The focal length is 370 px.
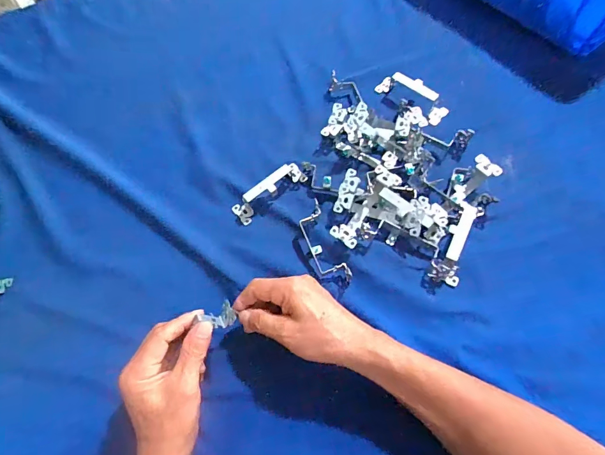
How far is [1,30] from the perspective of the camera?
682 millimetres

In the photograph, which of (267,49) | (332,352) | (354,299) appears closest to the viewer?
(332,352)

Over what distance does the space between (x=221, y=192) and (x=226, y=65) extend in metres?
0.244

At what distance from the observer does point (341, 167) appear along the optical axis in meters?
0.504

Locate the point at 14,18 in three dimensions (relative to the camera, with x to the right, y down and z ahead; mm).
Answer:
(-549, -399, 689)

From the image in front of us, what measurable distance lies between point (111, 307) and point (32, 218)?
0.599 feet

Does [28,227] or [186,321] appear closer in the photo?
[186,321]

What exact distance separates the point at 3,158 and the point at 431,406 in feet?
2.143

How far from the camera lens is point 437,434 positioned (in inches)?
13.77

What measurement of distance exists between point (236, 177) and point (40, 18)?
0.551 meters

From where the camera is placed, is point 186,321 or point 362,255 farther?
point 362,255

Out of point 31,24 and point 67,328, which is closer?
point 67,328

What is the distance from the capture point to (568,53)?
54.3 centimetres

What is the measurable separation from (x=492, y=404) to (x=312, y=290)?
0.186 meters

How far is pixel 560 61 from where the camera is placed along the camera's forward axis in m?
0.556

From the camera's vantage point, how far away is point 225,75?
23.35 inches

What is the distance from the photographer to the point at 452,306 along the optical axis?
437 mm

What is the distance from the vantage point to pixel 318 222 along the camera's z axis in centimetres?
47.0

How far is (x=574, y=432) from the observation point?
0.321 metres

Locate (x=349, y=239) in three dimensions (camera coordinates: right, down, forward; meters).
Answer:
(0.054, 0.014, 0.434)

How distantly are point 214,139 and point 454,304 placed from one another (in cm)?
38.8

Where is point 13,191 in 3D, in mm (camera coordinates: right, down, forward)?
(-411, -52, 522)

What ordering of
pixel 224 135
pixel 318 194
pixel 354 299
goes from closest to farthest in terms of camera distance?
pixel 354 299 < pixel 318 194 < pixel 224 135
